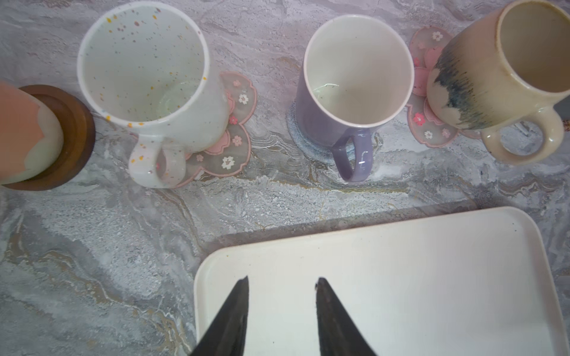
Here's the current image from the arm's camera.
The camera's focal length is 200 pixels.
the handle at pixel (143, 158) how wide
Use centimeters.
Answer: 4.7 cm.
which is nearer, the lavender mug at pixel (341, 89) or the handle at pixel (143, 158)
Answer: The handle.
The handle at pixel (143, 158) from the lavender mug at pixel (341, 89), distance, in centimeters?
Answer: 21.5 cm.
